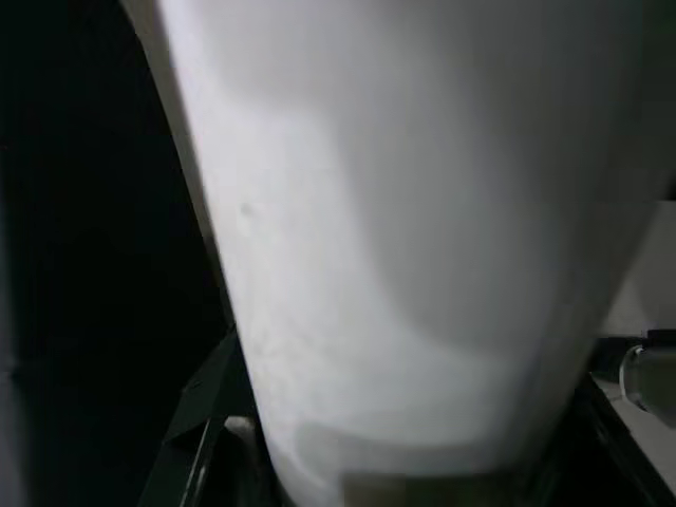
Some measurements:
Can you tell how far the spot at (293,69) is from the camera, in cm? 4.2
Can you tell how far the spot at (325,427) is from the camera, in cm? 5.6
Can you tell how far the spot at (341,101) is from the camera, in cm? 4.2
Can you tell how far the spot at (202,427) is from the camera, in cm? 6.4
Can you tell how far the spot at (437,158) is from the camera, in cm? 4.2
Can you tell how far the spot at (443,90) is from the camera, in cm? 4.0
